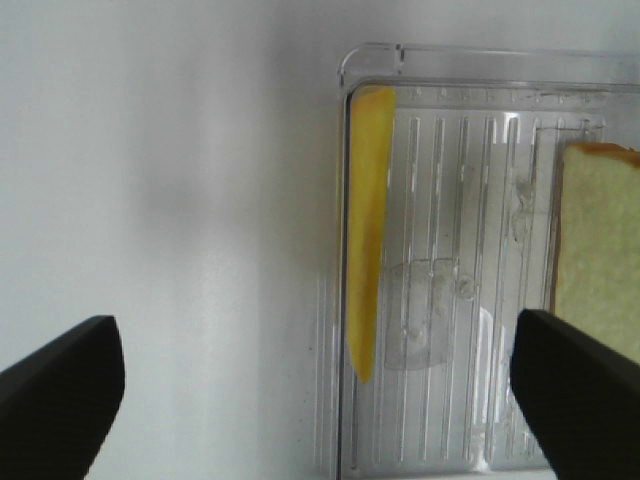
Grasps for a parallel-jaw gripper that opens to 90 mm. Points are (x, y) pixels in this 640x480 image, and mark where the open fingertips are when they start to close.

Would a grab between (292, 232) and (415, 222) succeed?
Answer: Yes

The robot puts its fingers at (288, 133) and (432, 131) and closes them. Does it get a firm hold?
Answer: Yes

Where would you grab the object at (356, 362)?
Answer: [[312, 229], [397, 232]]

